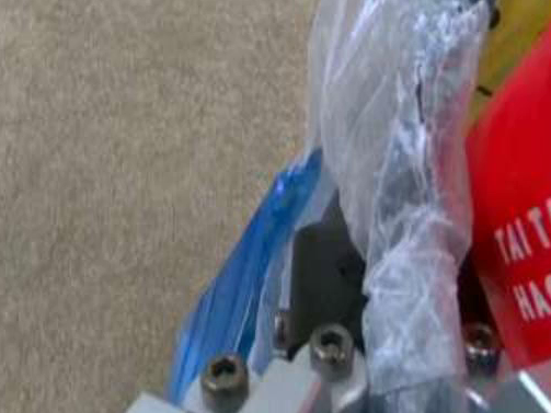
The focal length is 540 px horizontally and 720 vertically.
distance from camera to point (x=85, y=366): 14.5 inches.
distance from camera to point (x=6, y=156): 16.0 inches.
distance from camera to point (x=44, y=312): 14.8 inches.
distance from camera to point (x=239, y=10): 20.1 inches.
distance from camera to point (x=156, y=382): 14.8 inches.
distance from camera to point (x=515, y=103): 4.4 inches.
